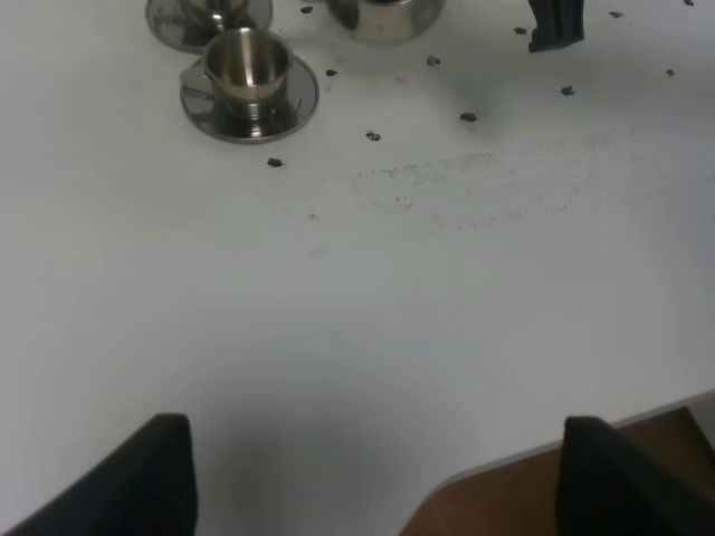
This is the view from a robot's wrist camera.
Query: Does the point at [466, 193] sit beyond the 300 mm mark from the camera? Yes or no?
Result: Yes
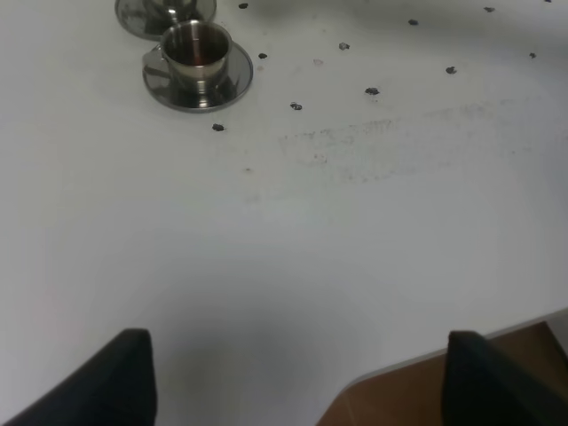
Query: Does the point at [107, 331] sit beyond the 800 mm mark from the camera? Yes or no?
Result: No
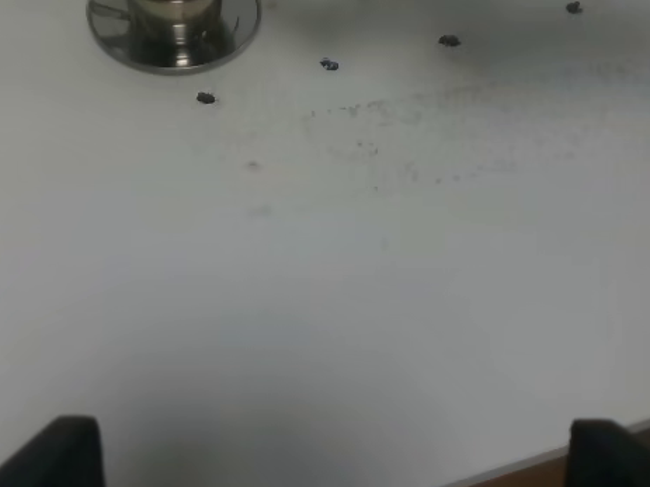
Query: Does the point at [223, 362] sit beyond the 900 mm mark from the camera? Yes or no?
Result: No
